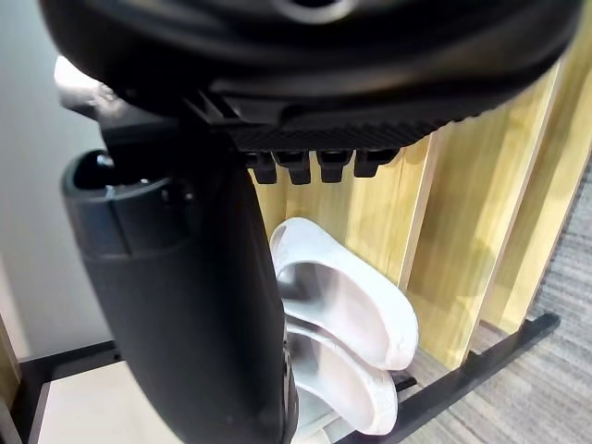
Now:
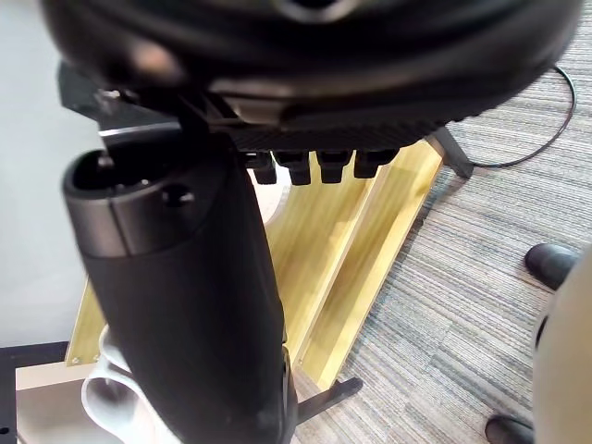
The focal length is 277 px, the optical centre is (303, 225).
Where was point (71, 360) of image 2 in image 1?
hidden
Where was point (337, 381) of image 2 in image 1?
[527, 318]
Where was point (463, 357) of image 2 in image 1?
out of view
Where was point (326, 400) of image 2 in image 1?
[525, 339]
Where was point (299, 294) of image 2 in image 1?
[483, 203]
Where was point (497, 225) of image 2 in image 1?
out of view
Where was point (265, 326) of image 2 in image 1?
on the gripper
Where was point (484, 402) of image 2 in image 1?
out of view
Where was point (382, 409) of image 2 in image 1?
out of view
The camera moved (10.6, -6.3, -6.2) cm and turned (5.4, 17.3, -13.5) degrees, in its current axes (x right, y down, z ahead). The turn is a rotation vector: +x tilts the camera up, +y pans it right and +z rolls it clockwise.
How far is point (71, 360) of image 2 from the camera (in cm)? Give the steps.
Match in image 1: hidden, so can't triangulate
Depth ≈ 39.6 cm
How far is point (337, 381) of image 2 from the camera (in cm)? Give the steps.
Match in image 1: (527, 318)
Lens distortion: small
Corrected for the turn = (527, 318) rotated by (-5.4, -17.3, 13.5) degrees = (394, 366)
Disparity in x = 394 - 337 = 57 px
Pixels from centre = 394 - 303 = 91 px
Depth = (focal length · move right - pixels from centre · move ahead) / disparity = (277 · 10.6 - 91 · (-6.2)) / 57 = (2936.2 - (-564.2)) / 57 = 3500.4 / 57 = 61.4 cm
